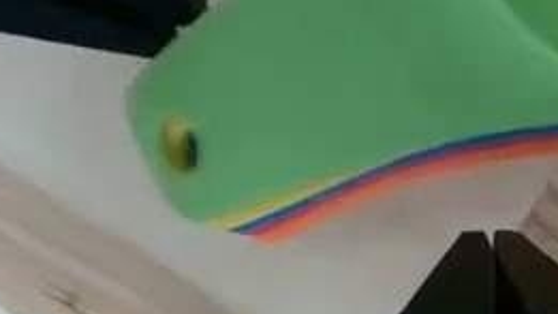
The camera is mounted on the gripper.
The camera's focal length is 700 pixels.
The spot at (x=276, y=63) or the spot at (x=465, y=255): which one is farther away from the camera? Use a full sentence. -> Between the spot at (x=276, y=63) and the spot at (x=465, y=255), the greater distance from the camera belongs to the spot at (x=276, y=63).
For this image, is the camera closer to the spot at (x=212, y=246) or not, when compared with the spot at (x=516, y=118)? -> no
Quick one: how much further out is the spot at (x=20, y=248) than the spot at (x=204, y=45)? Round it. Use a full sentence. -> The spot at (x=20, y=248) sits deeper in the scene than the spot at (x=204, y=45), by 10 cm.
